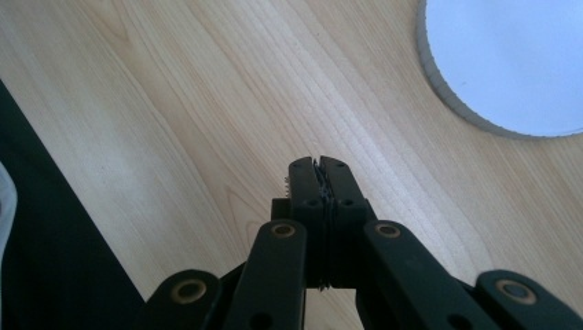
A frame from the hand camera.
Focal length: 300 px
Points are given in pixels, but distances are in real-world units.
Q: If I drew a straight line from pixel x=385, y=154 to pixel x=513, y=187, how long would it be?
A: around 9.8 cm
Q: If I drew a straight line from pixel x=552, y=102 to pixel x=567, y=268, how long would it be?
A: around 12.2 cm
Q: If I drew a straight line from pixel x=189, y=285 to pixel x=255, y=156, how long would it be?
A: around 17.3 cm
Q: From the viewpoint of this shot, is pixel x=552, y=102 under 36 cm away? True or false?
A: true
